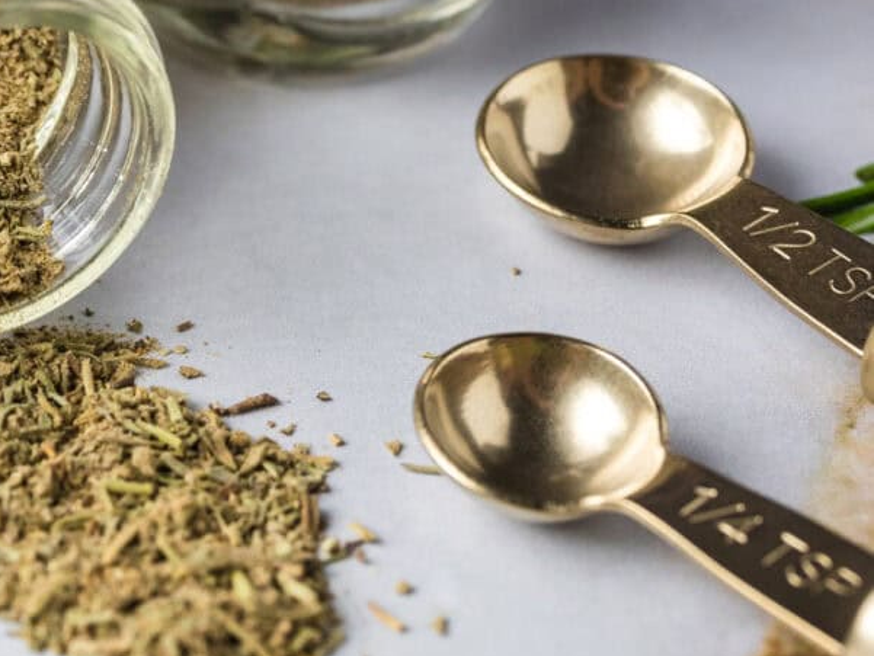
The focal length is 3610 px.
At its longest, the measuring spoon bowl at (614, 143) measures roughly 0.028 meters.
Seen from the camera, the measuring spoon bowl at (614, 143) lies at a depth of 0.372 meters.
